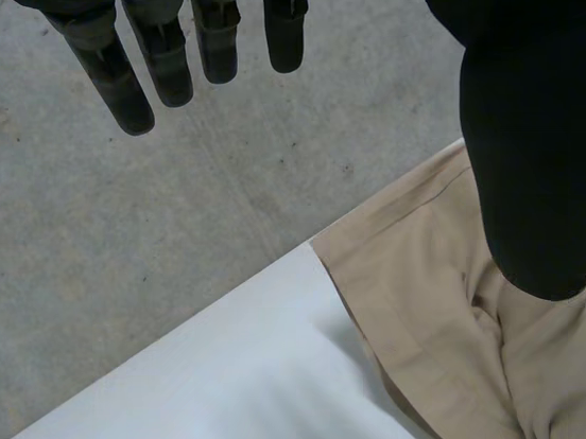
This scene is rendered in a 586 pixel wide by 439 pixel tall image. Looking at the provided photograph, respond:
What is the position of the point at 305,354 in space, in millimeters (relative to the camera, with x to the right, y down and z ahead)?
(13, 145, 442)

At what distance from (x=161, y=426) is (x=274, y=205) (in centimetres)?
41.8

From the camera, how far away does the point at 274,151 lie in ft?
2.477

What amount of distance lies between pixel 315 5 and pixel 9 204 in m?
0.605

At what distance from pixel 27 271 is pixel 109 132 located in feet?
0.804

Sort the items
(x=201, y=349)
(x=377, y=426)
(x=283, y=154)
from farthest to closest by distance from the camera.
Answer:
(x=283, y=154) → (x=201, y=349) → (x=377, y=426)

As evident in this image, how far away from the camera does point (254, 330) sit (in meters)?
0.551

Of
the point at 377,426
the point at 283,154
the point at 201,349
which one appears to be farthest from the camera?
the point at 283,154

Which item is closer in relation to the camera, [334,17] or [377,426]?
[377,426]

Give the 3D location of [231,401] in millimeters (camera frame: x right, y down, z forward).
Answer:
(-64, 190, 431)

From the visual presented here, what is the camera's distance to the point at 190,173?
27.65 inches

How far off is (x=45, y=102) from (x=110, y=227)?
0.205m

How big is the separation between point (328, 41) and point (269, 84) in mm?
146

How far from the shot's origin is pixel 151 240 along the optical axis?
687 millimetres

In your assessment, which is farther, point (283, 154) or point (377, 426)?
point (283, 154)

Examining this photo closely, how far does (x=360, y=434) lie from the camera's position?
1.031 feet

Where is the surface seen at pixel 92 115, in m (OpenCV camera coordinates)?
(-0.306, -0.160, 0.638)

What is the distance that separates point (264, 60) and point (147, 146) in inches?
9.94

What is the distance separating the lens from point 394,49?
83.1 cm

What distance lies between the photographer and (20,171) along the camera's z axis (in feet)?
1.995

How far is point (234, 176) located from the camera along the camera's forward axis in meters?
0.731

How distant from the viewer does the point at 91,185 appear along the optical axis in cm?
64.6
